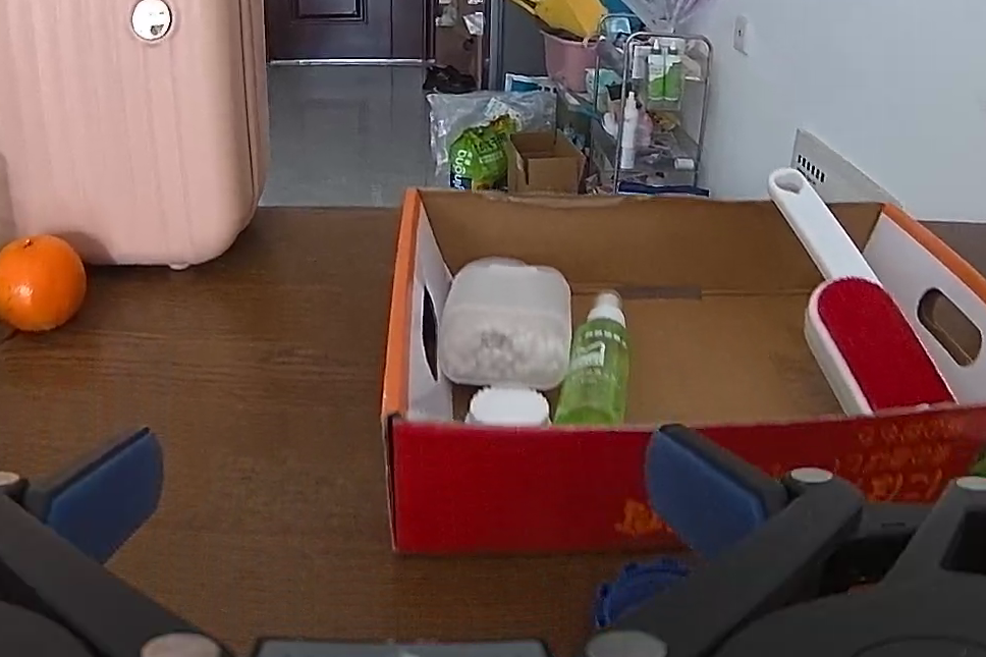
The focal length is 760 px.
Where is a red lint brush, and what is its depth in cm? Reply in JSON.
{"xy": [866, 345], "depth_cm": 33.5}
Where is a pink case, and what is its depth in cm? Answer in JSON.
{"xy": [107, 33], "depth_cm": 42.9}
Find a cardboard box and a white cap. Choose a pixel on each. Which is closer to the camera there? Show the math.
Cardboard box: pixel (543, 161), depth ≈ 224.6 cm
White cap: pixel (498, 404), depth ≈ 35.4 cm
Depths: 35.4 < 224.6
Closer to the camera: white cap
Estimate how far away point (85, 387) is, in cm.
38.9
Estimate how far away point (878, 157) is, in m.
1.15
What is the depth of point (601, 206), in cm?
46.1
